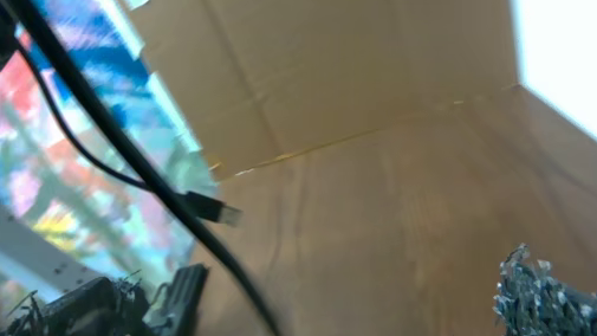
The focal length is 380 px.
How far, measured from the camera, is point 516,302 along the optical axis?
7.9cm

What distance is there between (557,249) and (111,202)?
110.6 cm

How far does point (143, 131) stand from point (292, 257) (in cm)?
60.3

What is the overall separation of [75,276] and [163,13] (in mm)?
620

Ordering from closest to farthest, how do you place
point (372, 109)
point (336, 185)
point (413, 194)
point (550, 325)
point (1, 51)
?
point (550, 325) → point (1, 51) → point (413, 194) → point (336, 185) → point (372, 109)

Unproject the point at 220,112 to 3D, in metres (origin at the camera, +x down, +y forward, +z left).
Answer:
(-0.142, 0.992, 0.201)

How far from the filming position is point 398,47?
0.877 m

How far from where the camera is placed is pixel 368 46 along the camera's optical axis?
0.881 metres

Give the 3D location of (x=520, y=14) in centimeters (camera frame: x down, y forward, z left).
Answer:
(-31.7, 78.9, -46.1)

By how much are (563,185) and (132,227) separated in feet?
3.622

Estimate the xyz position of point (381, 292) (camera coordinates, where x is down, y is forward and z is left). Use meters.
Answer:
(0.183, 0.560, -0.121)

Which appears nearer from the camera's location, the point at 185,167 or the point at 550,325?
the point at 550,325

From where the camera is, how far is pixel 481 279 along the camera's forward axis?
1.687 ft

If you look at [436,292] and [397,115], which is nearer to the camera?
[436,292]

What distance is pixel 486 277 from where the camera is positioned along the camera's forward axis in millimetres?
514

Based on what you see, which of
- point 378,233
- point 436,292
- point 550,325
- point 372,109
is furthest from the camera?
point 372,109

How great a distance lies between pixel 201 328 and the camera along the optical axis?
64.1 centimetres

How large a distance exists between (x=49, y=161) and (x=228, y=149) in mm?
512

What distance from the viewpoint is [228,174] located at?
3.538 ft

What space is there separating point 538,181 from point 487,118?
243 mm

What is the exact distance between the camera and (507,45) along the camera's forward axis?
0.848m

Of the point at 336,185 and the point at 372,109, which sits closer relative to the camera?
the point at 336,185

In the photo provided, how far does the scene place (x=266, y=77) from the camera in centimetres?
93.3
